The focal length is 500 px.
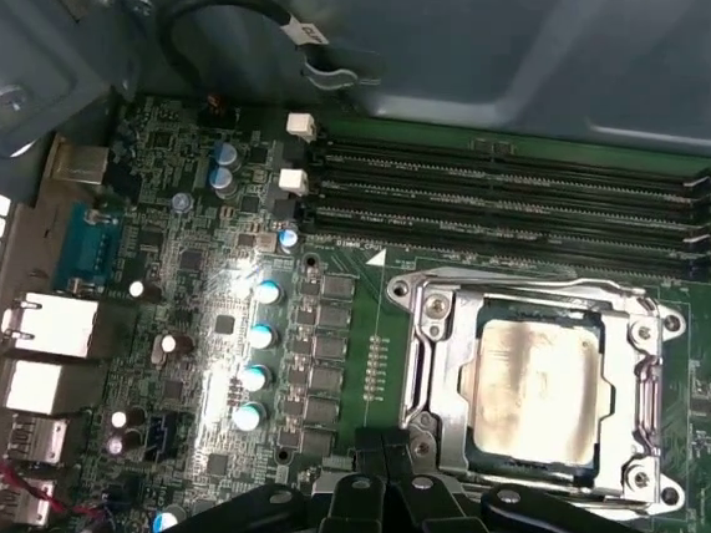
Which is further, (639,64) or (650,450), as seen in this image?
(650,450)

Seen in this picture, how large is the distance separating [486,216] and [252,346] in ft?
0.307

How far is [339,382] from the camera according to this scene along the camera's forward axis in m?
0.165

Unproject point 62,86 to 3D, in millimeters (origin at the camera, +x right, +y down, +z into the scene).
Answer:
(-75, -46, 123)

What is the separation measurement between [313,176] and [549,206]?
84mm

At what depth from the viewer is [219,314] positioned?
0.172 meters

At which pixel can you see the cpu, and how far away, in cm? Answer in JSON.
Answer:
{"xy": [539, 379], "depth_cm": 16.0}

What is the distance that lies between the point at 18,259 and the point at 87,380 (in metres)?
0.043

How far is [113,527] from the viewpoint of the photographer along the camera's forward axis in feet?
0.524

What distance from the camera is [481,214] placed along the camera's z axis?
176 mm

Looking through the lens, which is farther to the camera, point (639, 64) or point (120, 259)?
point (120, 259)

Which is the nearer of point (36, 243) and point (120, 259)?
point (36, 243)

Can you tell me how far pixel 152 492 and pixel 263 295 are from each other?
74 mm

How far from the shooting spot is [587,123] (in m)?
0.173

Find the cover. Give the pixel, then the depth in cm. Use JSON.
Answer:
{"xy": [532, 297], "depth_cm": 16.9}

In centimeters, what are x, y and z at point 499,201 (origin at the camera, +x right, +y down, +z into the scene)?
(5.2, -2.3, 17.7)

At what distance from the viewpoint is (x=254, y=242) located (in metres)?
0.176

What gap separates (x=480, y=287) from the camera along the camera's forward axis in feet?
0.560

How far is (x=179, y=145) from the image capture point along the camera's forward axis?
18.3 cm
